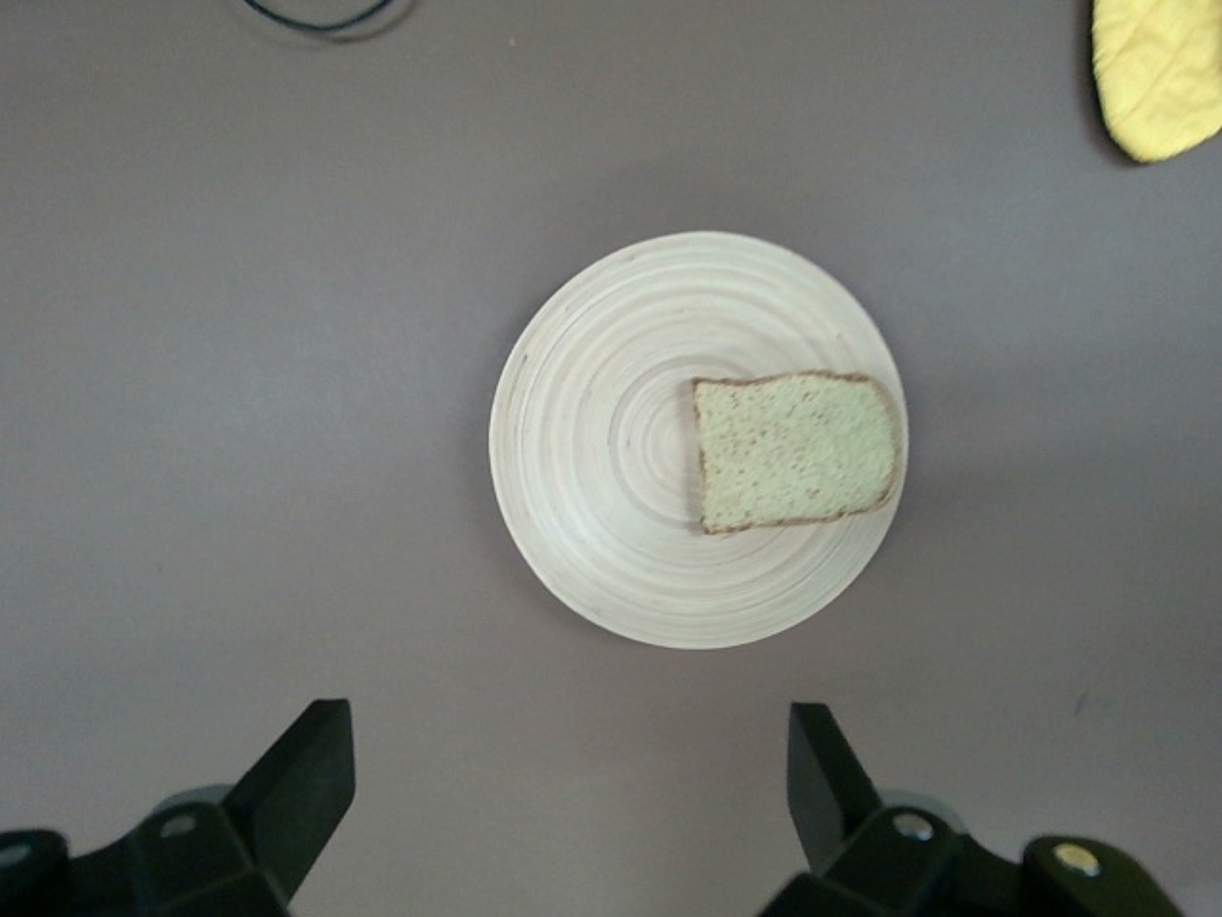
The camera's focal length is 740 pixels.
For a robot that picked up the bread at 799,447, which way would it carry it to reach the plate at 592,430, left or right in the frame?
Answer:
left
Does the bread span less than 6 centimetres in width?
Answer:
no
